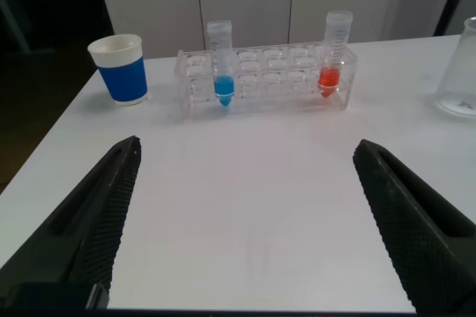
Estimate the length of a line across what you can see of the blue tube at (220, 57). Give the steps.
Actual size ≈ 11.0 cm
Opposite edges: (218, 20), (223, 105)
Apparent size = √((223 - 218)² + (105 - 20)²) = 85 px
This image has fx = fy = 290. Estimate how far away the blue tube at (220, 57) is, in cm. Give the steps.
Distance from the camera = focal length × actual size / apparent size = 290 × 11.0 / 85 = 37.5 cm
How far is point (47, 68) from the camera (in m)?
2.542
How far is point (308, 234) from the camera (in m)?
0.258
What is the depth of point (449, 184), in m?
0.290
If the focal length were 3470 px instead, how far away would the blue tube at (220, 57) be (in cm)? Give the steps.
Distance from the camera = focal length × actual size / apparent size = 3470 × 11.0 / 85 = 449.1 cm
